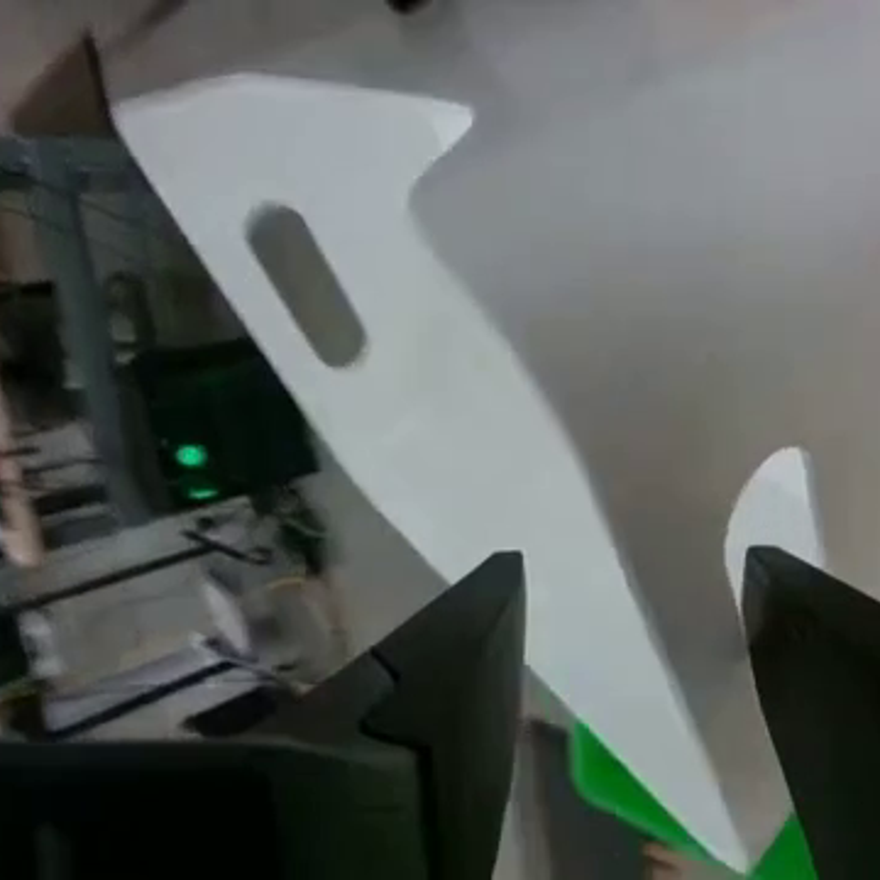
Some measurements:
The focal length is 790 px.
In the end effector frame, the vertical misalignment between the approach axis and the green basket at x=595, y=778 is 17 centimetres down.
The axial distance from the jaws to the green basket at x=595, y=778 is 14 centimetres.
